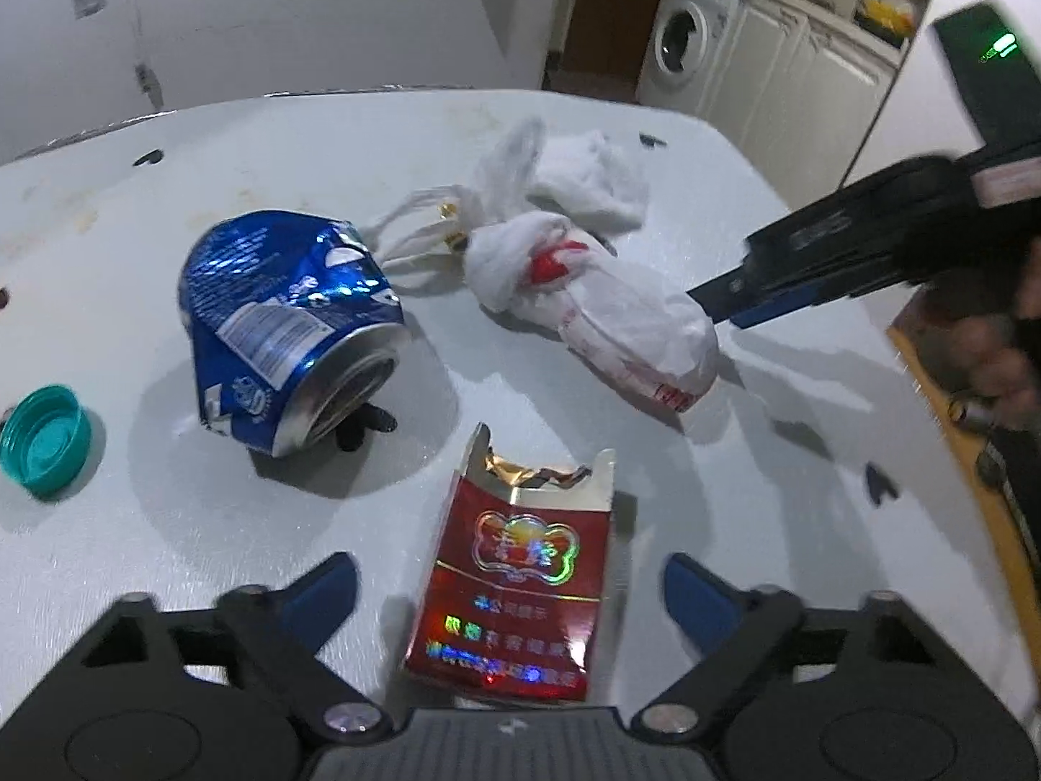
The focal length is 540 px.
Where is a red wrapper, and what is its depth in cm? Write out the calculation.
Position in the image: (506, 623)
Opposite edges: (437, 552), (604, 587)
Span in the image = sqrt((604 - 437)**2 + (587 - 552)**2) = 171 px
True span ~ 5.2 cm
Depth = focal length * true span / span in the image = 540 * 5.2 / 171 = 16.4 cm
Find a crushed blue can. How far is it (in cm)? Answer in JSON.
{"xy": [294, 321], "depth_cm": 16.2}
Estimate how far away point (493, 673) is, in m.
0.142
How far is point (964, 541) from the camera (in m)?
0.218
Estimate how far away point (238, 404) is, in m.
0.158
